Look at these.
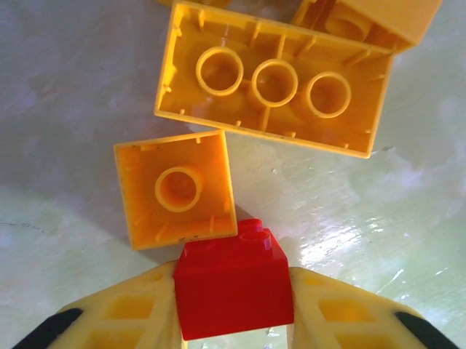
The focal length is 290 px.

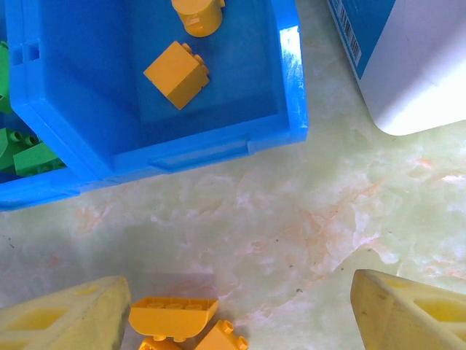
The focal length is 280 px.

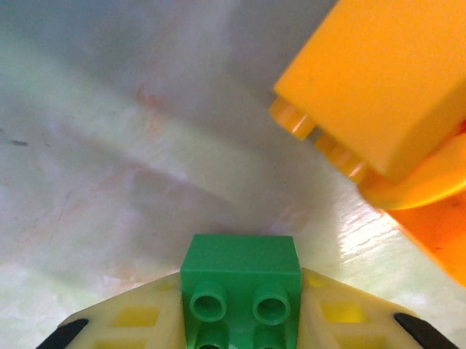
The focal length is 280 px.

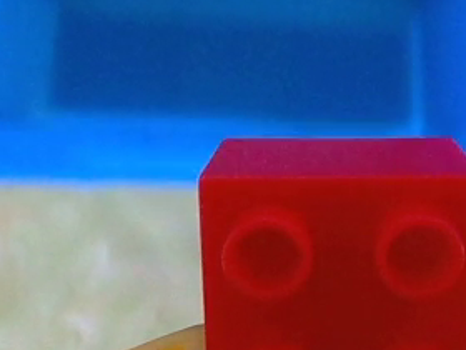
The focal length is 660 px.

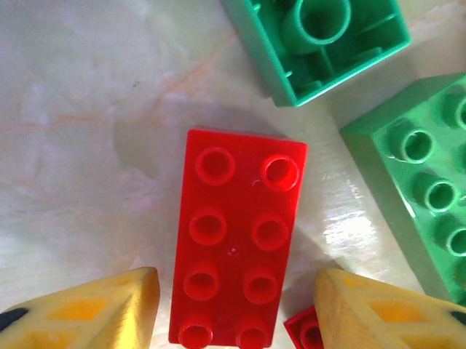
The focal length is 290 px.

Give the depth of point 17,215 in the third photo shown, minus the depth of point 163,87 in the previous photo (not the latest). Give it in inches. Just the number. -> -5.0
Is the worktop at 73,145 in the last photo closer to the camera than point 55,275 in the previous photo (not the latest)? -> Yep.
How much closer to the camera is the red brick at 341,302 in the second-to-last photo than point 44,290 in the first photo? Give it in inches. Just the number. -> 1.3
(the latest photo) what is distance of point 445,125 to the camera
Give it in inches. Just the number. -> 3.0
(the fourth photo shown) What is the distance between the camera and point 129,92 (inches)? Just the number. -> 9.1
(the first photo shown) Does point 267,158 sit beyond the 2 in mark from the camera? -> Yep.
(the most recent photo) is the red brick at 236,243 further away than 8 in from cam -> Nope.
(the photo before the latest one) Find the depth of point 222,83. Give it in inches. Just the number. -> 9.0
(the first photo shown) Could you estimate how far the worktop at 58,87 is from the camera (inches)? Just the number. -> 3.9
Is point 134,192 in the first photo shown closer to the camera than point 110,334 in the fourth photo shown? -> Yep.
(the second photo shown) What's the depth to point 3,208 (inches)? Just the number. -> 9.7
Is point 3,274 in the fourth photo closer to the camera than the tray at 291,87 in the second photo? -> Nope.
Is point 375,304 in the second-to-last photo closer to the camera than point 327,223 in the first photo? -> Yep.
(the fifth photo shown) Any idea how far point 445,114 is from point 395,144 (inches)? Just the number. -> 0.6
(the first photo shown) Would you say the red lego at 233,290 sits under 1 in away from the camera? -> Nope.
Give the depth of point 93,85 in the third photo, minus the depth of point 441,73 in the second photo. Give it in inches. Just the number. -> -1.2
